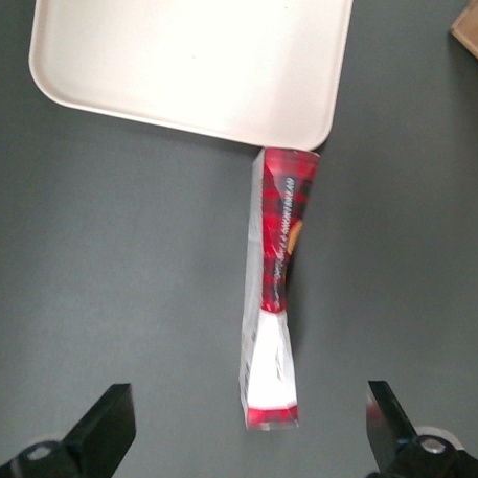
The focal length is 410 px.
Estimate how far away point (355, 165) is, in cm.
40.6
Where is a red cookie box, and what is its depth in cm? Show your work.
Location: (272, 294)
Edge pixels: (264, 429), (287, 150)
Size in pixels = √((287 − 264)² + (429 − 150)²) = 280 px
True size ≈ 20.8 cm
Distance = focal length × true size ÷ size in pixels = 410 × 20.8 ÷ 280 = 30.5 cm
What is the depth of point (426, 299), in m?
0.434
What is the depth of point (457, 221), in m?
0.433
